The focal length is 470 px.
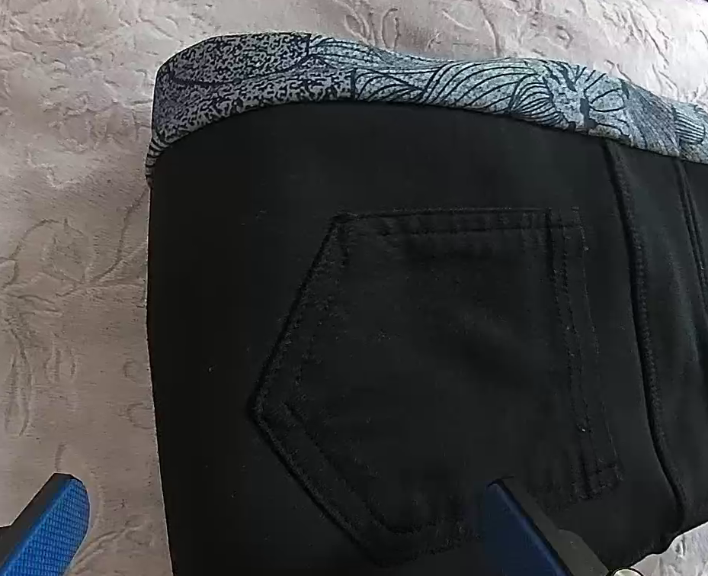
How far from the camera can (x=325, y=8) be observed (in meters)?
0.192

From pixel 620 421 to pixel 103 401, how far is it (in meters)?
0.186

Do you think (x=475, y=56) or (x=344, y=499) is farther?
(x=475, y=56)

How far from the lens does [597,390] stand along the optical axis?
14.8 centimetres

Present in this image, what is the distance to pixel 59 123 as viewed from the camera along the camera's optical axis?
0.518ft

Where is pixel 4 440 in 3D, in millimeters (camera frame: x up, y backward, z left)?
(-55, -132, 129)

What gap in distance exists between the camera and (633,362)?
0.157 meters

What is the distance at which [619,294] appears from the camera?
0.163 metres

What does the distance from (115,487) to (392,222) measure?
0.128 m

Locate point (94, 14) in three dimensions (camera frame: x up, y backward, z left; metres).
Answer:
(0.133, -0.169, 0.113)

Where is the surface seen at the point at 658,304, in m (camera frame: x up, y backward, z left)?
(-0.003, -0.167, -0.128)

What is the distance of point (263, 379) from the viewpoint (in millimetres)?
117

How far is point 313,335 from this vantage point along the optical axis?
12.3 centimetres

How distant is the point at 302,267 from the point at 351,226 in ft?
0.062

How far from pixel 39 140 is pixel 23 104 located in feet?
0.079

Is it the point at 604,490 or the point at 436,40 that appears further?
the point at 436,40

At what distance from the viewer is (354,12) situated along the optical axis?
19.4 centimetres

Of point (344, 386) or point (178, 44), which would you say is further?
point (178, 44)

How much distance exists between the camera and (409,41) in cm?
19.6

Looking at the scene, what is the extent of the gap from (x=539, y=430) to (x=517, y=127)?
107 mm

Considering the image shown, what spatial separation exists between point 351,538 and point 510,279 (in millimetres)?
91
